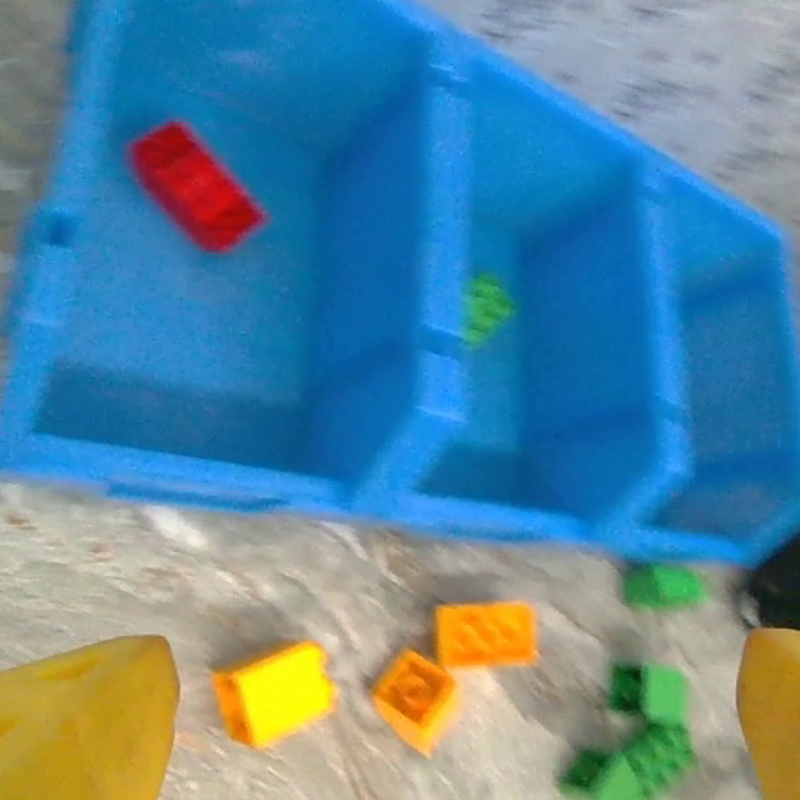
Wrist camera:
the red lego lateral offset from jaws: left by 5.0 inches
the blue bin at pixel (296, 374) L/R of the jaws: left
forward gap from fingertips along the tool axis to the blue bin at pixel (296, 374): 10.9 inches
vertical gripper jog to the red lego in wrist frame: up by 0.7 inches
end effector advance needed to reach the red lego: 11.3 inches
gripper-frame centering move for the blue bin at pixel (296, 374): left by 3.3 inches, down by 3.0 inches
